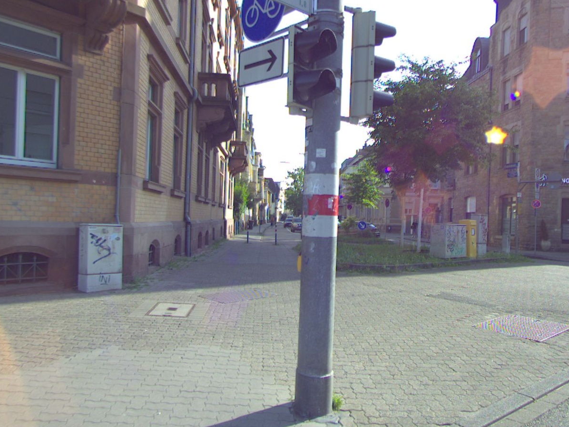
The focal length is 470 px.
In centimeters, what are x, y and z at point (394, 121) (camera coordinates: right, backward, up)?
(396, -1701, 317)

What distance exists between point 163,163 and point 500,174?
87.1 feet

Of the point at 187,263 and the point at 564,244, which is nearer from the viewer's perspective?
the point at 187,263

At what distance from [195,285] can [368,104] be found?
5443 mm

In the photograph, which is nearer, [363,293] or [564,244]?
[363,293]

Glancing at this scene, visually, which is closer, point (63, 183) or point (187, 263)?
point (63, 183)

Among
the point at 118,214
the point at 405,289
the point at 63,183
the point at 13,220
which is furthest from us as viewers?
the point at 405,289

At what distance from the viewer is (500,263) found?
1560cm

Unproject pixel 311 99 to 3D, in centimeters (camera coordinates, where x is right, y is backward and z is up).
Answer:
(20, -346, 80)

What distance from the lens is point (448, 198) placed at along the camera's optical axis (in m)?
39.8

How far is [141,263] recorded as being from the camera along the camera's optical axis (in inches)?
353

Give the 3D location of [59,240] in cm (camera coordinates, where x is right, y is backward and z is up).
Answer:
(-356, -750, -42)

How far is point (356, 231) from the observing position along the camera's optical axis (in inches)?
1323

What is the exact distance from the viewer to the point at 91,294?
722 cm

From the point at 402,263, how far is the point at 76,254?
753 centimetres

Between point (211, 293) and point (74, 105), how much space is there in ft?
12.0

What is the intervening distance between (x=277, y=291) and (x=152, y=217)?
3.47 meters

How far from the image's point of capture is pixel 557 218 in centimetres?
2723

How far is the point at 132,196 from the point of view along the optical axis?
8510mm

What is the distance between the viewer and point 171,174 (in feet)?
39.7

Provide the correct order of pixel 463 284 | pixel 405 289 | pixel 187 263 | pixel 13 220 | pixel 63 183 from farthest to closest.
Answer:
1. pixel 187 263
2. pixel 463 284
3. pixel 405 289
4. pixel 63 183
5. pixel 13 220

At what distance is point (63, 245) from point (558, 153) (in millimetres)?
27936

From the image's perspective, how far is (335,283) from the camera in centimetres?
913
